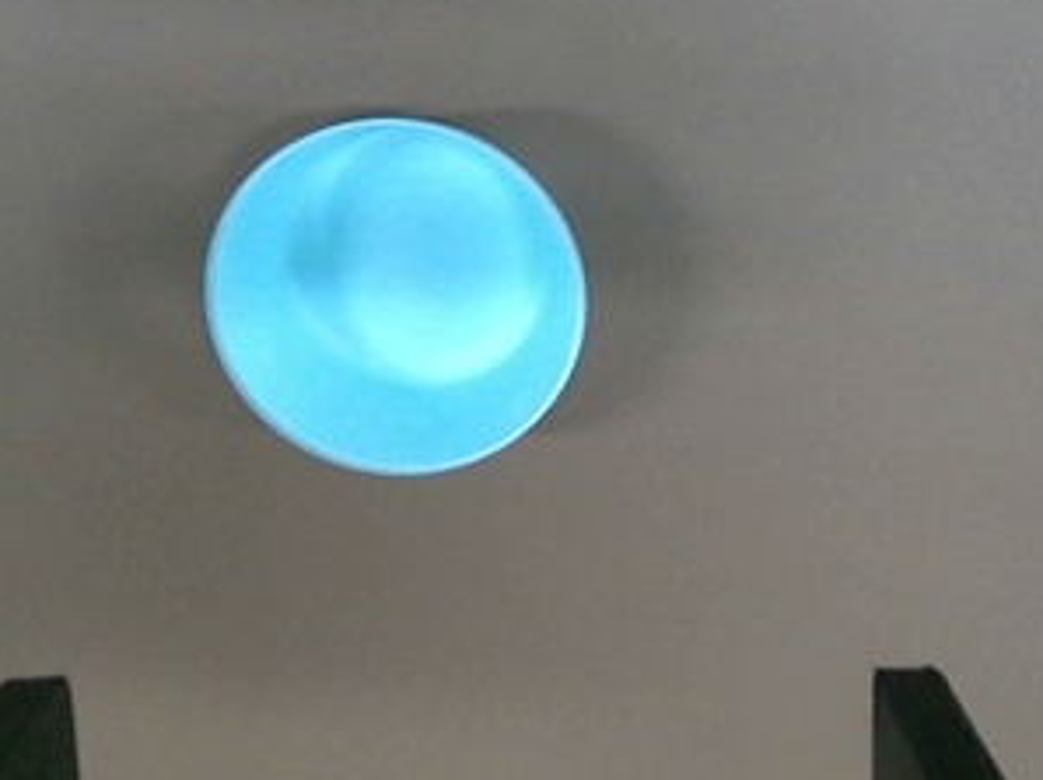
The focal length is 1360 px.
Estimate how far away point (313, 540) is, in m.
0.514
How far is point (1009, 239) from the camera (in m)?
0.468
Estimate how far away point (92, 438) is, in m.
0.507
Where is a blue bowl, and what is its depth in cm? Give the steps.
Pixel: (390, 292)
Edge pixels: (204, 295), (586, 295)
Apparent size = 586 - 204 = 382 px
Real size ~ 12.5 cm
Distance from the camera = focal length * real size / apparent size = 1360 * 12.5 / 382 = 44.5 cm
